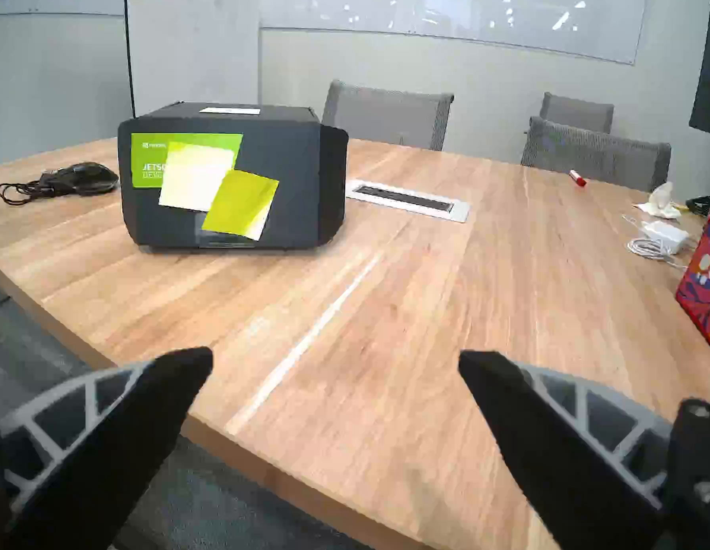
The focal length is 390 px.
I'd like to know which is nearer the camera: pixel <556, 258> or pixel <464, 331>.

Pixel <464, 331>

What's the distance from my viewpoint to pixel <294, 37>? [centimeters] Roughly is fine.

290cm

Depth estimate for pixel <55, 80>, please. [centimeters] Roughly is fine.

179cm

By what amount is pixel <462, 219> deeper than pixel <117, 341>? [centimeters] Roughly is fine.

35cm

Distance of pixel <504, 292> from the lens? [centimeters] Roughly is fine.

46cm

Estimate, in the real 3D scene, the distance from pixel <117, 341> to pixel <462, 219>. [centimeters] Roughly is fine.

55cm

